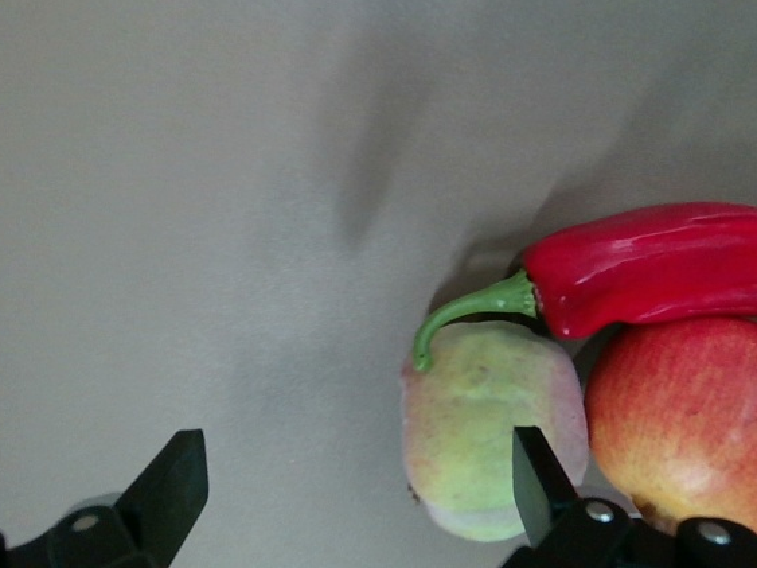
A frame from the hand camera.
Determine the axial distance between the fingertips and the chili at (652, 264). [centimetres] 1 cm.
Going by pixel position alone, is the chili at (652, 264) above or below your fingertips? Above.
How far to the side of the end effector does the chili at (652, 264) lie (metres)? Right 0.09 m.
